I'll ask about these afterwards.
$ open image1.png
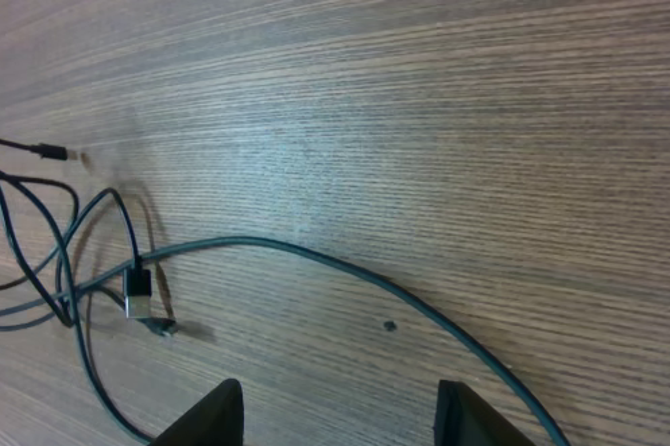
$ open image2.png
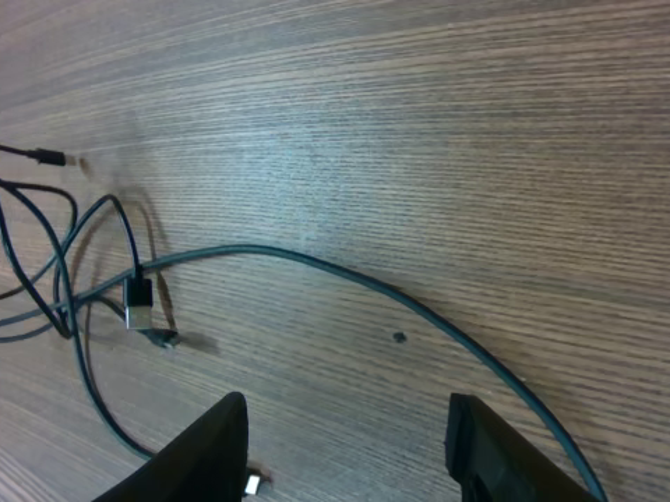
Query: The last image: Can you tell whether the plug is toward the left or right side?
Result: left
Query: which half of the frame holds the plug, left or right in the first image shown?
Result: left
